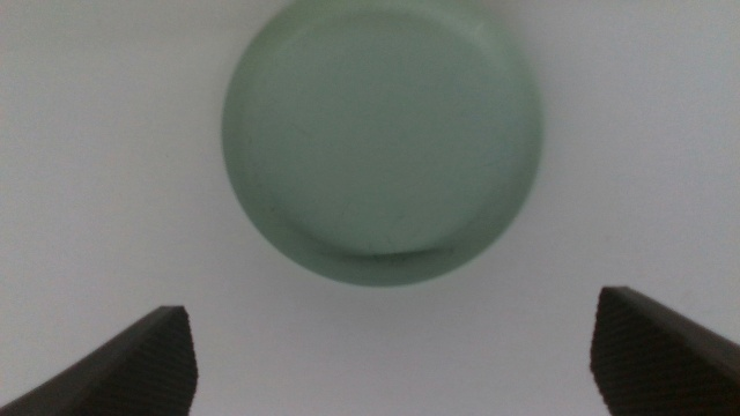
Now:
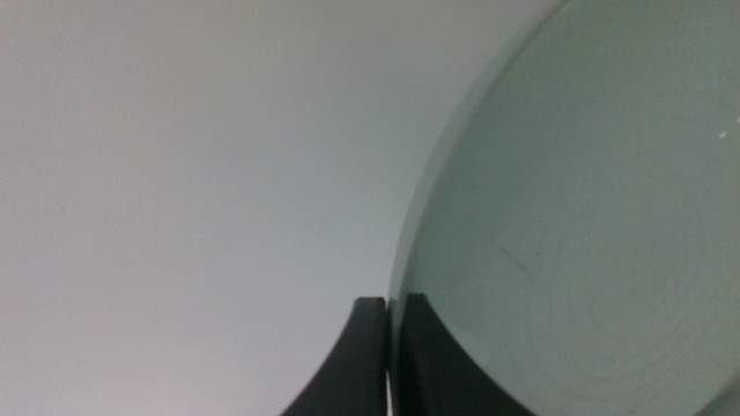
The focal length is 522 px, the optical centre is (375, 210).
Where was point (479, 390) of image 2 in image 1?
on the gripper
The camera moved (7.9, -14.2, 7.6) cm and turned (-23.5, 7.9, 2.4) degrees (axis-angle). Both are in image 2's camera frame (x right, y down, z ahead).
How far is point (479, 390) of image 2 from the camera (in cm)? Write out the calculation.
Same point in image 1: it moves with the camera, so can't triangulate
Estimated depth ≈ 7.7 cm
